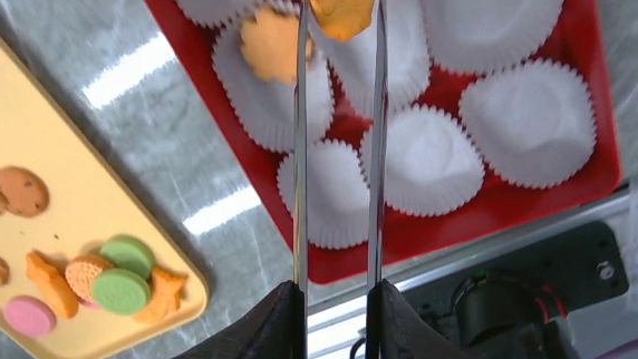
> Which direction and how far sideways to align the fingertips with the yellow tray at pixel (32, 136)? Roughly is fine.
left by 234 mm
> Which direction and how far sideways to align the fingertips with the orange-brown cookie at pixel (25, 191)? Roughly is fine.
left by 253 mm
> Which direction and how far sideways to align the fingertips with the red tray at pixel (503, 205)? Roughly is fine.
right by 103 mm
> Which direction and how far sideways to align the fingertips with the orange cookie at pixel (84, 269)? Roughly is fine.
left by 217 mm
> how much further does the gripper need to advance to be level with the orange-brown cookie at pixel (25, 191)
Roughly is fine.
164 mm
> If the end effector travels 90 mm straight along where it's pointed, does it stop short of the yellow tray at pixel (32, 136)?
yes
